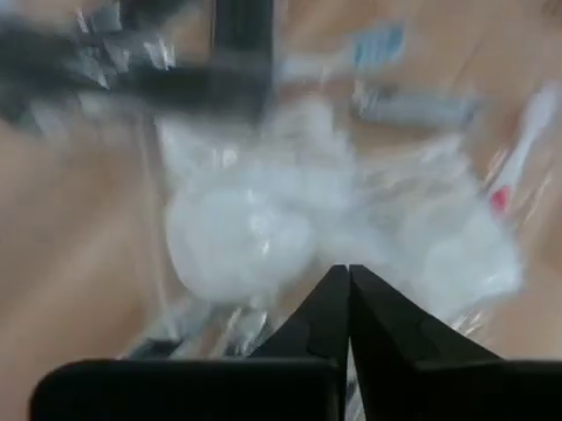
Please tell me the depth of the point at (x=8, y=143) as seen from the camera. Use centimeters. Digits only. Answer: 17.4
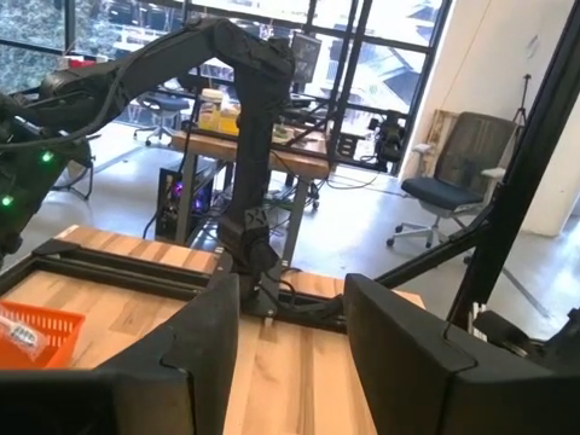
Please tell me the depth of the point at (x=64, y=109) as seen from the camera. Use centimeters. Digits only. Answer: 37.6
